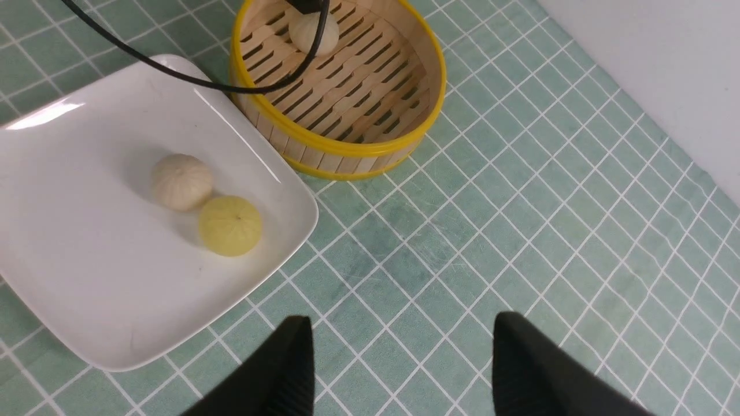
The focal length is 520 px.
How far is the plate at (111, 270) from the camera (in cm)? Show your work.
True size ≈ 24.7 cm
Opposite edges: (21, 299), (239, 112)
Size in the image = sqrt((239 - 21)^2 + (299 - 112)^2) = 287 px
Distance = focal length * true size / size in the image = 520 * 24.7 / 287 = 44.8 cm
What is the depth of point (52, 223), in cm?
44.5
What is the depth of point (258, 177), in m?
0.516
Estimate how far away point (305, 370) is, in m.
0.107
